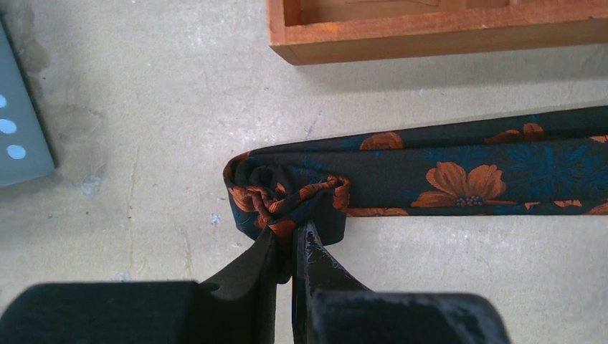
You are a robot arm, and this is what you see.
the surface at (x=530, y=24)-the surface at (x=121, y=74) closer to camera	The surface at (x=530, y=24).
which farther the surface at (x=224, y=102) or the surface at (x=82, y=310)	The surface at (x=224, y=102).
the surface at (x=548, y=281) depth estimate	167 millimeters.
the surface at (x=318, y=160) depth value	166 millimeters.
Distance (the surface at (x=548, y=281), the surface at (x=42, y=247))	320 millimeters.
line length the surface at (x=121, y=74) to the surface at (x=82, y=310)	189 millimeters.
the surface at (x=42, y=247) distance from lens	212 millimeters.
